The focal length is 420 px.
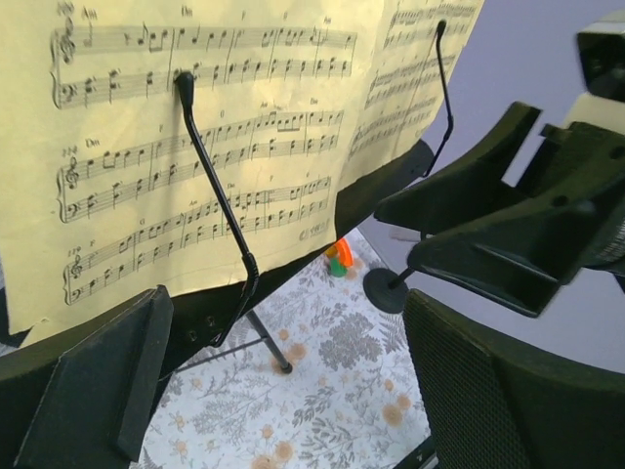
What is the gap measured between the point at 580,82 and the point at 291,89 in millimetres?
691

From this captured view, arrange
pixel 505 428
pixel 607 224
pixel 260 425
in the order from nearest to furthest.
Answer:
pixel 505 428 → pixel 607 224 → pixel 260 425

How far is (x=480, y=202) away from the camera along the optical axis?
0.29m

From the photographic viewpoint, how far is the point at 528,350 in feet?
0.30

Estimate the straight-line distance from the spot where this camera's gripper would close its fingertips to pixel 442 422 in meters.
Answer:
0.07

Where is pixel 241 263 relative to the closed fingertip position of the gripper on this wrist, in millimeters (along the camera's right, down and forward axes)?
(-30, -4, 88)

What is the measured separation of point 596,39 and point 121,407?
11.35 inches

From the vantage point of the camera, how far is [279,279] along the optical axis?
0.835 feet

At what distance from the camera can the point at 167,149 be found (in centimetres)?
16.4

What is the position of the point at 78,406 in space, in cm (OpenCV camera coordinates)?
(-4.8, 3.5, 8.2)

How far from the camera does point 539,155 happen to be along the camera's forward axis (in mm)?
277

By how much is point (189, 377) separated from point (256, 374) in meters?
0.11

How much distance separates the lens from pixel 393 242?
1.00 m

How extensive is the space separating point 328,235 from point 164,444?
45.8 cm

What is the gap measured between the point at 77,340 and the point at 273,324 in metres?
0.69

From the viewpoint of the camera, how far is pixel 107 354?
0.10 m

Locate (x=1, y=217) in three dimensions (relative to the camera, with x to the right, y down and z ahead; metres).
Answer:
(-0.089, -0.005, 0.114)

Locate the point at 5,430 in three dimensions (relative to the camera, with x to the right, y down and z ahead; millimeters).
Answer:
(-47, 30, 61)

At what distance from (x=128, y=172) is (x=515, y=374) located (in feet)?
0.45

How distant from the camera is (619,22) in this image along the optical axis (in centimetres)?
23.4

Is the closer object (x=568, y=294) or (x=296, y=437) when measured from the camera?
(x=296, y=437)

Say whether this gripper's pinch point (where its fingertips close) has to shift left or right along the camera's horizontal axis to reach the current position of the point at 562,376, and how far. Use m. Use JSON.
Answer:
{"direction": "right", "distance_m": 0.051}

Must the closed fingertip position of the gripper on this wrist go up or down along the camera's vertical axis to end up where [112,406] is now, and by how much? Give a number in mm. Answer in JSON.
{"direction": "down", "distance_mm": 21}

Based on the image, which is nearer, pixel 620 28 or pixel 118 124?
pixel 118 124

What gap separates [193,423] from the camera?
60.4 centimetres

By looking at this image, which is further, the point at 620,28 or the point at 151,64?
the point at 620,28

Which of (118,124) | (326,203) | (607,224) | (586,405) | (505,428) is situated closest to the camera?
(586,405)
